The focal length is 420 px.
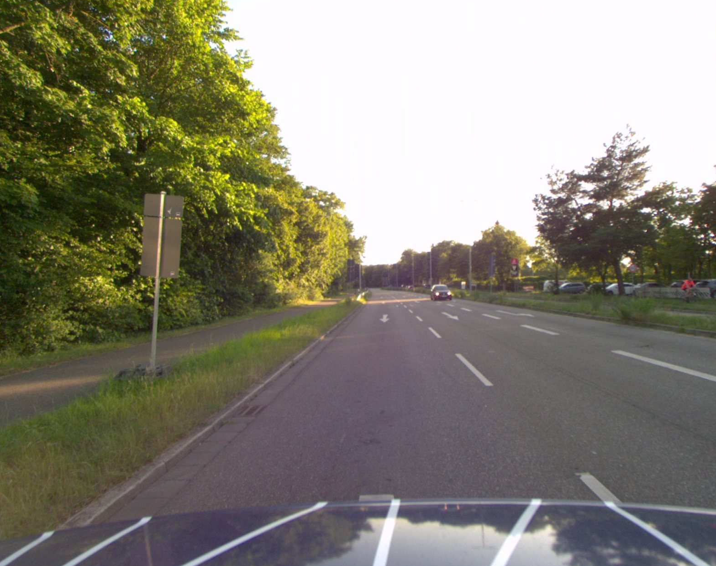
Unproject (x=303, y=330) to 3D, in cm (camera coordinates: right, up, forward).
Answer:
(-172, -157, 1399)

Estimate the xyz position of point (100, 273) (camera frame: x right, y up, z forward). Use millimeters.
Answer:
(-6521, 211, 11380)

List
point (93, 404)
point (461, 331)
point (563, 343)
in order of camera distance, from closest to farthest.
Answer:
point (93, 404) → point (563, 343) → point (461, 331)

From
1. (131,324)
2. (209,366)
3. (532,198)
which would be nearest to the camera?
(209,366)

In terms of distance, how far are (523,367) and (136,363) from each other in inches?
319

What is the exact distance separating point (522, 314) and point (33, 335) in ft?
61.3

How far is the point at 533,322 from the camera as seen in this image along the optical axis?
15.9m

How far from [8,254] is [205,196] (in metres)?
4.88

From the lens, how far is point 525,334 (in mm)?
12717

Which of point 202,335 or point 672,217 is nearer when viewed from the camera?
point 202,335

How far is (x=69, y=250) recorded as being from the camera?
1068 centimetres

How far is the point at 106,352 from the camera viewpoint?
405 inches

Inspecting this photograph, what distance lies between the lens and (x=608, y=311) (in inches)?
590

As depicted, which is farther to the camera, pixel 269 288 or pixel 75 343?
pixel 269 288

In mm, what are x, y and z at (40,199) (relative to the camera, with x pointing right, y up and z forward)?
(-7178, 1879, 10328)

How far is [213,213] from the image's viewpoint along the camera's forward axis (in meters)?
15.3

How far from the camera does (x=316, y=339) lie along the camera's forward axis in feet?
41.7

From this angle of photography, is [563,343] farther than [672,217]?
No

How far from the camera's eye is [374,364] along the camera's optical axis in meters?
8.96

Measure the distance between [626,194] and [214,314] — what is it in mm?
34269

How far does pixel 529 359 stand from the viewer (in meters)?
8.62

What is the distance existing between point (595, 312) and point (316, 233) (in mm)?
25579

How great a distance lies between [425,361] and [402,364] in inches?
21.4
